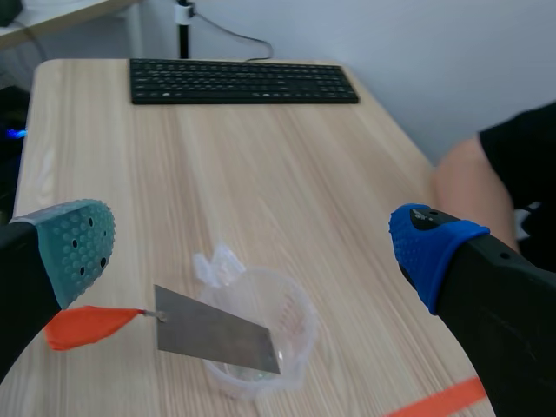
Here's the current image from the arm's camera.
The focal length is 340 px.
Query: Need depth of the metal sheet near 218,340 from the camera. Measure in mm. Tell me briefly.
Result: 253 millimetres or so.
Query: Is it the surface at 336,314 or the table near 261,182 that's closer to the camera? Tell me briefly.
Result: The surface at 336,314, I think.
Query: How far is the metal sheet near 218,340 to the surface at 501,341, in mm? Tell me briefly.
Result: Roughly 217 millimetres in a straight line.
Query: How far is the surface at 443,224 from me, looking through this camera, in mm? Answer in a sentence.
Result: That's 92 millimetres.
Query: checking depth order, the surface at 84,141 or the surface at 499,395 nearer the camera? Tell me briefly.
Result: Closer: the surface at 499,395
